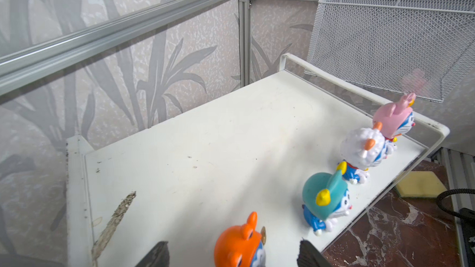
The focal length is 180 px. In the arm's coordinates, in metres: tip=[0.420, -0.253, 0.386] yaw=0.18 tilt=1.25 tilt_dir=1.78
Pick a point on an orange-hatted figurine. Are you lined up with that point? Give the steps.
Orange-hatted figurine: at (239, 255)
Spot straight below the gripper: (232, 252)
Error right in the picture ~ 0.003 m
Error up in the picture ~ -0.004 m
Picture right, in the arm's axes = (cos(yaw), sin(yaw)) = (cos(0.18), sin(0.18)) = (0.984, 0.179)
Picture up, in the arm's axes = (-sin(yaw), cos(yaw)) = (-0.179, 0.984)
Move = error right * picture right + error up * picture up = 0.003 * (0.984, 0.179) + (-0.004) * (-0.179, 0.984) = (0.004, -0.003) m
Target = tip + move = (0.420, -0.253) + (0.004, -0.003) = (0.424, -0.256) m
Length of the move = sqrt(0.004**2 + (-0.003)**2) = 0.005 m
Lined up (within 0.02 m)? 0.005 < 0.02, so yes
